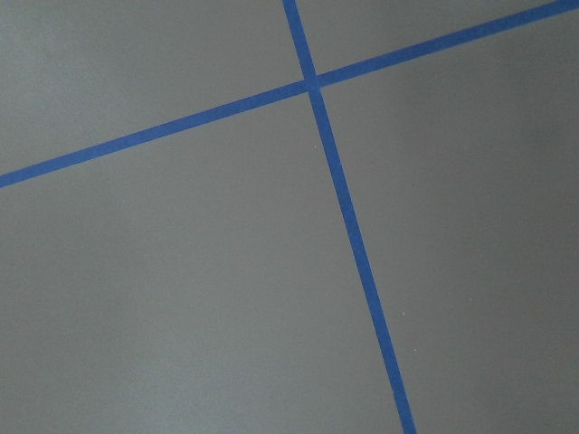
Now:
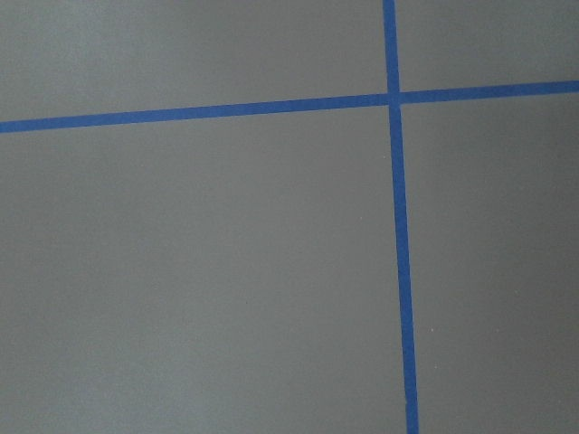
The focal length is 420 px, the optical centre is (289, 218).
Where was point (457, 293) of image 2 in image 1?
[421, 270]
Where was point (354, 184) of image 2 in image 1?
[290, 182]
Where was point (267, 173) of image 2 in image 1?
[199, 190]
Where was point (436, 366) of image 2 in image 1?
[416, 349]
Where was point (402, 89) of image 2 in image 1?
[317, 72]
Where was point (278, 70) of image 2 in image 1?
[186, 82]
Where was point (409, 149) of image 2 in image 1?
[339, 133]
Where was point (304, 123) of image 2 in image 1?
[225, 130]
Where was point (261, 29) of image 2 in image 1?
[158, 42]
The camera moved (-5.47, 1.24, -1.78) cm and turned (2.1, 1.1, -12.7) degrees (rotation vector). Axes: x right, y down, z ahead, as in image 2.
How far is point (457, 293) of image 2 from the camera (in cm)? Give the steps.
In image 1: (421, 270)
Lens distortion: small
Corrected for the turn = (421, 270) rotated by (-2.1, -1.1, 12.7) degrees = (397, 312)
Disparity in x = 397 - 457 = -60 px
Pixels from centre = 397 - 289 = 108 px
Depth = (focal length × move right - pixels from centre × move ahead) / disparity = (420 × (-5.47) - 108 × (-1.78)) / (-60) = (-2297.4 - (-192.24)) / (-60) = -2105.16 / (-60) = 35.1 cm
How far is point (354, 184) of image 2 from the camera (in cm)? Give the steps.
In image 1: (290, 182)
Lens distortion: small
Corrected for the turn = (290, 182) rotated by (-2.1, -1.1, 12.7) degrees = (288, 198)
Disparity in x = 288 - 354 = -66 px
Pixels from centre = 288 - 289 = -1 px
Depth = (focal length × move right - pixels from centre × move ahead) / disparity = (420 × (-5.47) - (-1) × (-1.78)) / (-66) = (-2297.4 - 1.78) / (-66) = -2299.18 / (-66) = 34.8 cm
